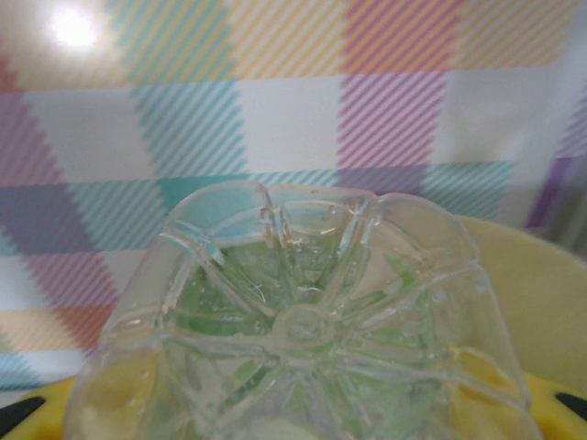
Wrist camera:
Question: So how far away from us is the spot at pixel (198, 64) in this picture? I need it in meters.
Answer: 0.284

Question: I'm trying to figure out how much farther back the spot at pixel (116, 167) is than the spot at pixel (395, 36). Any idea? I need it in meters.
Answer: 0.056

Question: Say the depth of the spot at pixel (261, 32). I need it in meters.
Answer: 0.272

Question: distance the spot at pixel (395, 36) and the spot at pixel (482, 186)
I need it in meters.
Answer: 0.181

